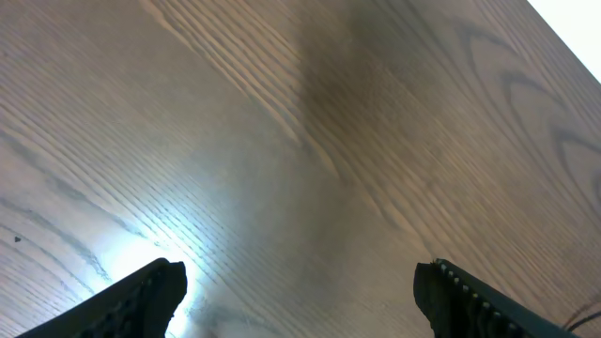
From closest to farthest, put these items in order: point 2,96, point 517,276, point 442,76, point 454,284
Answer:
1. point 454,284
2. point 2,96
3. point 442,76
4. point 517,276

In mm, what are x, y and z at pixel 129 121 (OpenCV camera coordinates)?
(-187, -51, 325)

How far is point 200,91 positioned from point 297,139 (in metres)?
0.120

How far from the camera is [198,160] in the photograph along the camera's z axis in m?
0.338

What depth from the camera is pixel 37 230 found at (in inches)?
12.31

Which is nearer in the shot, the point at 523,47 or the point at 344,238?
the point at 344,238

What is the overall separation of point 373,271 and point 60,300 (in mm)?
348

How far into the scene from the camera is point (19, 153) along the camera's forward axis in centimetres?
30.8

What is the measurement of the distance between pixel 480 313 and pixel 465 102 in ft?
1.258

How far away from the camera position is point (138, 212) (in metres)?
0.329

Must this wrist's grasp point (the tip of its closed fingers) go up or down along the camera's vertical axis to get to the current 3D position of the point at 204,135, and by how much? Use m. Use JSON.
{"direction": "up", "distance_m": 0.071}

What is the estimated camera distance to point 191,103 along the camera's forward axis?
13.22 inches

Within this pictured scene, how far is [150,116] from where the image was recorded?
1.079 feet

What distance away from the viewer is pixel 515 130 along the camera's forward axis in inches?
16.05

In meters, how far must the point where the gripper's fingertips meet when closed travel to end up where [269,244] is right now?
0.267

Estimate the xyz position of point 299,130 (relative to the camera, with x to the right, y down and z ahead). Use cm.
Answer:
(-0.4, -4.5, 35.7)

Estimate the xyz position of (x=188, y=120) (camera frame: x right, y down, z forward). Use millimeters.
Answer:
(-126, -54, 336)

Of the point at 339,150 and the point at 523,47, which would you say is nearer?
the point at 339,150

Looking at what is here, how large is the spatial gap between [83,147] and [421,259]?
0.412m

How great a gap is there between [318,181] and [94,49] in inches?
11.05

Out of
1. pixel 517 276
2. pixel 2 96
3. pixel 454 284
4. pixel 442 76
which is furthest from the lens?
pixel 517 276

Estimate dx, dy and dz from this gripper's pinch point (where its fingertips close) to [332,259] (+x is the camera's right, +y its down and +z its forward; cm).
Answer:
(3.7, 7.5, 27.2)

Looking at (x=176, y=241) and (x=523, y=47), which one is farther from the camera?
(x=523, y=47)

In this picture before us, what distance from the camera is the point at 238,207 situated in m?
0.347

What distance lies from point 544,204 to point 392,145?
0.792ft

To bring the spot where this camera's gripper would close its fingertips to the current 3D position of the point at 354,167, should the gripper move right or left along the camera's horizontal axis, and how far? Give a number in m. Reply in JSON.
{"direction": "right", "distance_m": 0.063}

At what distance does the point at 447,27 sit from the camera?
1.269 feet
